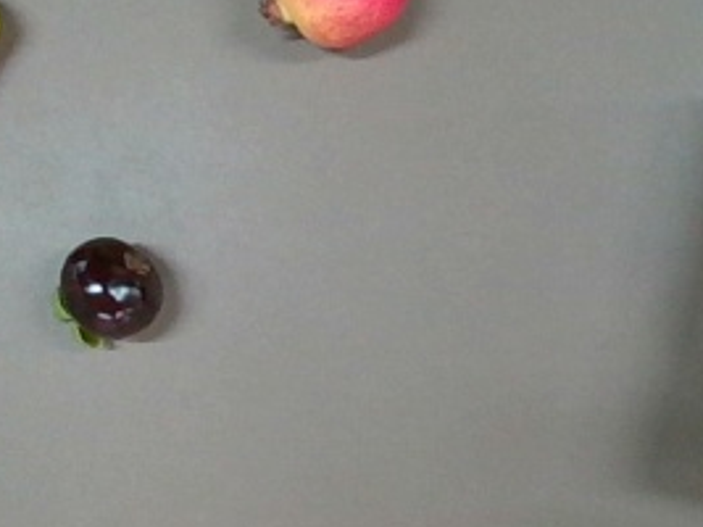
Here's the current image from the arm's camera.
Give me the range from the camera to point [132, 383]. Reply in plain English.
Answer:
The distance between the lens and point [132, 383] is 25.2 inches.
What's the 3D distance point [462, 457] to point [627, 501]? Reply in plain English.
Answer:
Taking depth into account, point [462, 457] and point [627, 501] are 4.3 inches apart.
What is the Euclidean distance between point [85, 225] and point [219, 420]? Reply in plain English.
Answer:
From point [85, 225] to point [219, 420] it is 5.8 inches.
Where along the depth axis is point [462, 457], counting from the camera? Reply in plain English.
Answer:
The depth of point [462, 457] is 24.9 inches.
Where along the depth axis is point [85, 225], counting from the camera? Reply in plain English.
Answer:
Measured from the camera, point [85, 225] is 25.4 inches away.
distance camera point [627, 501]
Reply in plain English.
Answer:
In camera coordinates, point [627, 501] has a depth of 24.8 inches.
